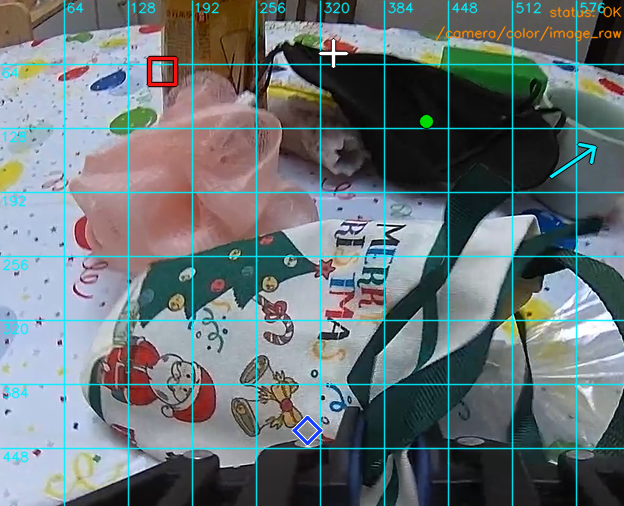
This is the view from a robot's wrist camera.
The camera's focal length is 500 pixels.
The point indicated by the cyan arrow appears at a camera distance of 0.266 m.
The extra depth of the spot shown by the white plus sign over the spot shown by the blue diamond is 0.193 m.
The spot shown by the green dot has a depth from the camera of 0.324 m.
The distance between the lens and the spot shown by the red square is 0.291 m.
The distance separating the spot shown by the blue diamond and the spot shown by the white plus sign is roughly 0.271 m.
